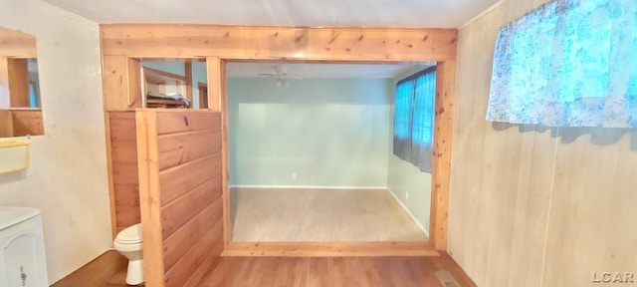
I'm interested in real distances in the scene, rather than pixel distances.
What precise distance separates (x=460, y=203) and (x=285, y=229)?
6.63 feet

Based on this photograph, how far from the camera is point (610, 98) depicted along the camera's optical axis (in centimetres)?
113

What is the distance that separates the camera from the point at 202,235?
2361mm

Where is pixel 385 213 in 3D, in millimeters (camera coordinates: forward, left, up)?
(4141, -1014, -1059)

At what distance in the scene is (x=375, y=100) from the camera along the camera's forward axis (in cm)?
542

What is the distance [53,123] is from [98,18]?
3.21ft

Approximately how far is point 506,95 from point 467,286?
153 centimetres

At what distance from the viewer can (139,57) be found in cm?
260

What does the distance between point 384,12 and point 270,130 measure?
12.4 ft

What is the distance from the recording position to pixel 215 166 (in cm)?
259

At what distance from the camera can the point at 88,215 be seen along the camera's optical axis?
2.49 meters

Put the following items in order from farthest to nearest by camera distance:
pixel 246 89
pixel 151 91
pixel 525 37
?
pixel 246 89
pixel 151 91
pixel 525 37

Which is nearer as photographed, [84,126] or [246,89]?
[84,126]

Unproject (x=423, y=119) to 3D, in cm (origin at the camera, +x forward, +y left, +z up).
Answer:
(344, -132, 31)

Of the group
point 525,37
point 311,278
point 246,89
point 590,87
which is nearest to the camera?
point 590,87

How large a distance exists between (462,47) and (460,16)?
332 millimetres

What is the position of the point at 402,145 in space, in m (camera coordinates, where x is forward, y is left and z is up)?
(4.36, -1.34, -0.04)

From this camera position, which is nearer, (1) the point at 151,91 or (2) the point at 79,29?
(2) the point at 79,29

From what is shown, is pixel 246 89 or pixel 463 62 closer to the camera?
pixel 463 62

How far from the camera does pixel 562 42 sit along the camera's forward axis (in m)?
1.34

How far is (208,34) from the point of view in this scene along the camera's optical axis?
8.48 ft

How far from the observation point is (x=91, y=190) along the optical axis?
2510 millimetres

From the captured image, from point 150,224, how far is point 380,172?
4.47m
